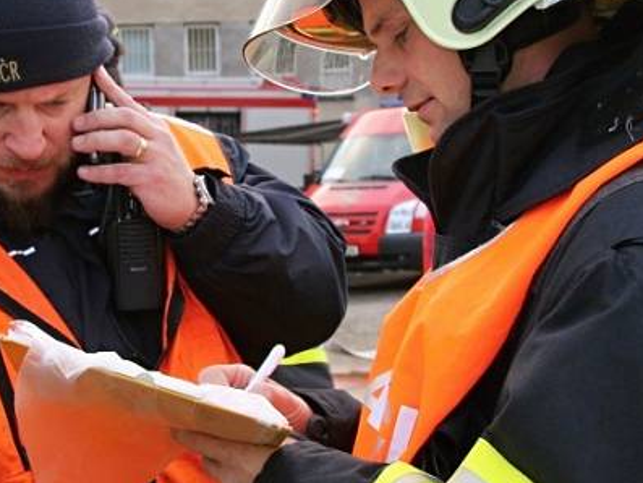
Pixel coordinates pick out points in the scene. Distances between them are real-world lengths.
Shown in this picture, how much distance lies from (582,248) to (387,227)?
13236mm

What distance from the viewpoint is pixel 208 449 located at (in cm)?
167

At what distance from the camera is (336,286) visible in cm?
255

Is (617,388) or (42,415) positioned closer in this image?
(617,388)

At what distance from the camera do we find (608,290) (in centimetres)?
136

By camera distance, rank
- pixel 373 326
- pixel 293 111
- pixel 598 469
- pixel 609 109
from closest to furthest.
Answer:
1. pixel 598 469
2. pixel 609 109
3. pixel 373 326
4. pixel 293 111

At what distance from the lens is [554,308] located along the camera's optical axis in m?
1.41

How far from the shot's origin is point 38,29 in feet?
7.50

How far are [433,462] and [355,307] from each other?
489 inches

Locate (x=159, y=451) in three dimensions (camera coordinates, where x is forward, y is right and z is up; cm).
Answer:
(173, -22, -28)

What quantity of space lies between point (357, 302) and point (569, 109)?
42.2 ft

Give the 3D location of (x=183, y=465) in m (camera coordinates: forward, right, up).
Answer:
(2.32, -0.25, -0.40)

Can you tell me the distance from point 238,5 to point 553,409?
3392 cm

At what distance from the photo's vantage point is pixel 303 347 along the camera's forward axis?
2.60 meters

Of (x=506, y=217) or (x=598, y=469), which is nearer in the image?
(x=598, y=469)

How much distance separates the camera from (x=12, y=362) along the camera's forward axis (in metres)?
1.81

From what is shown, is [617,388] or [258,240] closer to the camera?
[617,388]

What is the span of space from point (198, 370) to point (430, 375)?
0.91 m

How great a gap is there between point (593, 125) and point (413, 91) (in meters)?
0.29

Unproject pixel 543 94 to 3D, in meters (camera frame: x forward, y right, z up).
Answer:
(1.61, 0.28, 0.18)

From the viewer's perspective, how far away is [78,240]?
238 centimetres

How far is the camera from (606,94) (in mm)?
1598

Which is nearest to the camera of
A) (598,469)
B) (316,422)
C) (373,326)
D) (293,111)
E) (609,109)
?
(598,469)
